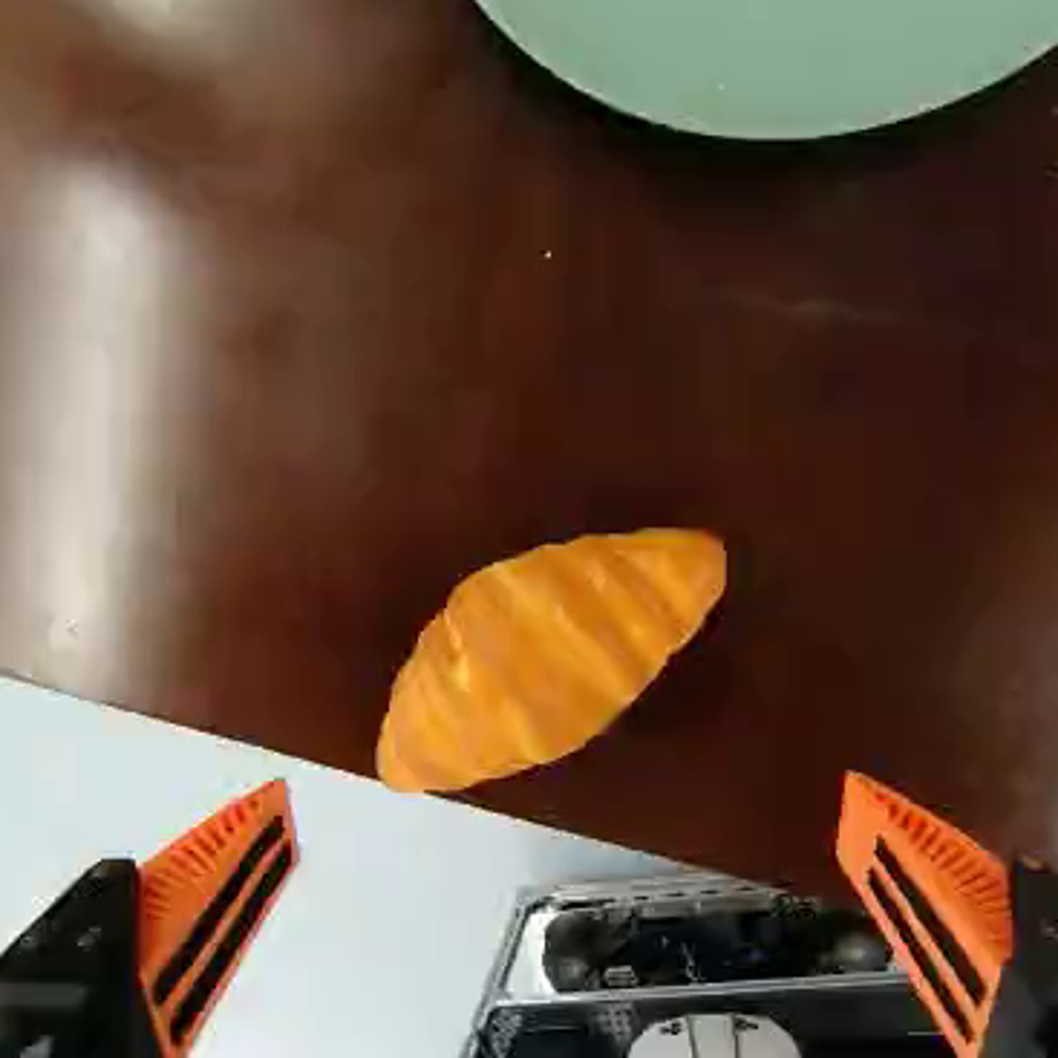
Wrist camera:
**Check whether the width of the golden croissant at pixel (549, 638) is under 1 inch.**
no

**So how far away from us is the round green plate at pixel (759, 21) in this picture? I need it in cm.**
22.0 centimetres

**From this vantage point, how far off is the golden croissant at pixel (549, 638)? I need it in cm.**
21.7 centimetres

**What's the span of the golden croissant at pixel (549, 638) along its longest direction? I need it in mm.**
116 millimetres

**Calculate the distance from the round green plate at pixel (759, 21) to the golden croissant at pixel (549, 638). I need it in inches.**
8.2 inches

